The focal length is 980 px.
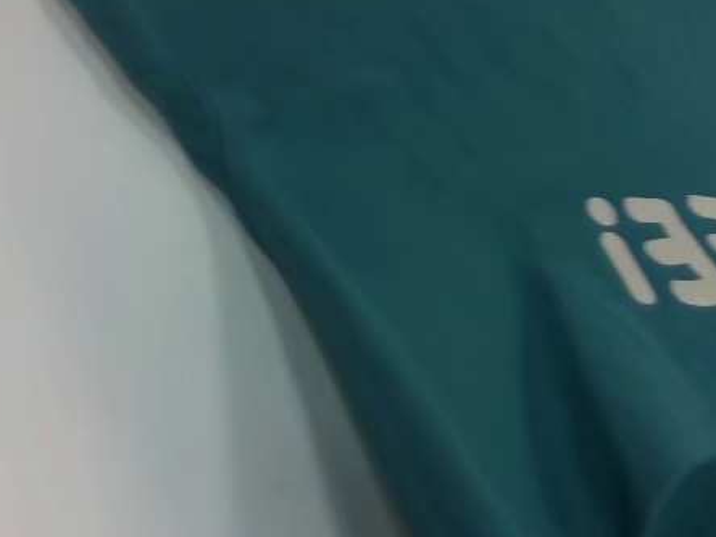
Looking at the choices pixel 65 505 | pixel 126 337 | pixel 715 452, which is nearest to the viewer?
pixel 65 505

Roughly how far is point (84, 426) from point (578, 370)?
5.91 inches

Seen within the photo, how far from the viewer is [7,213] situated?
273 mm

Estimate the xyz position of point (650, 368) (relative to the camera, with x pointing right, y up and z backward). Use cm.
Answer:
(9.1, -3.1, -30.5)

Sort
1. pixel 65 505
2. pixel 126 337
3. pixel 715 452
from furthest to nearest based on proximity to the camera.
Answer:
pixel 715 452 > pixel 126 337 > pixel 65 505

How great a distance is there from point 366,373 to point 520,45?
244mm

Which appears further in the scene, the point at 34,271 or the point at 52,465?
the point at 34,271

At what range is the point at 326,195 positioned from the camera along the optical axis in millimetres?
332

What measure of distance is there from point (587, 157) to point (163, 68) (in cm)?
18.4

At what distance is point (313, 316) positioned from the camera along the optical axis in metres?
0.29

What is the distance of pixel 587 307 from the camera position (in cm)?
32.7

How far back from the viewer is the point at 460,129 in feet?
1.29

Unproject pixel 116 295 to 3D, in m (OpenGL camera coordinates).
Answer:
(-0.065, -0.008, -0.268)

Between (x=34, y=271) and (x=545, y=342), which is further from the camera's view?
(x=545, y=342)

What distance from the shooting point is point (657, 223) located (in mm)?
406

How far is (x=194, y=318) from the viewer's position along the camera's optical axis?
27.3cm

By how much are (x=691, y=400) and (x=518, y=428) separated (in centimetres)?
6.4

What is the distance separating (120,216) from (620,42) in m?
0.32

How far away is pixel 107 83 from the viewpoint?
0.33 m

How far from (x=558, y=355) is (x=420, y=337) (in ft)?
0.15

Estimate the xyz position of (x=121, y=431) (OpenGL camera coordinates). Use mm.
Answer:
(-57, -40, -240)

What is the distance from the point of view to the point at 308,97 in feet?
1.21

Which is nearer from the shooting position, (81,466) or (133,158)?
(81,466)
